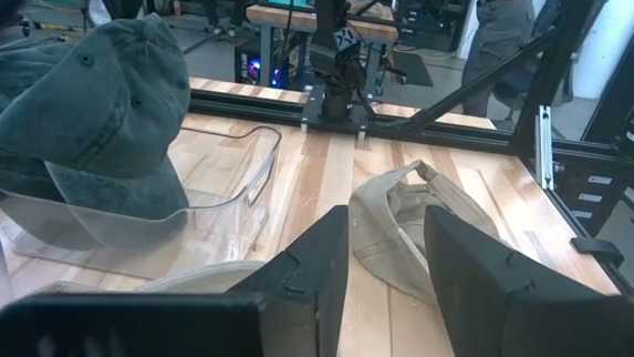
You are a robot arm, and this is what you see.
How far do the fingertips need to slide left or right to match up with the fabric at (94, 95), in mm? left by 214 millimetres
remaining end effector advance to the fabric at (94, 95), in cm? ~17.8 centimetres
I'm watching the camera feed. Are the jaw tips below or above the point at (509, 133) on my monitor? below
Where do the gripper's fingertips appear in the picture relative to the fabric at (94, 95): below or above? below
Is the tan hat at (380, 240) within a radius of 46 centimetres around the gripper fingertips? yep
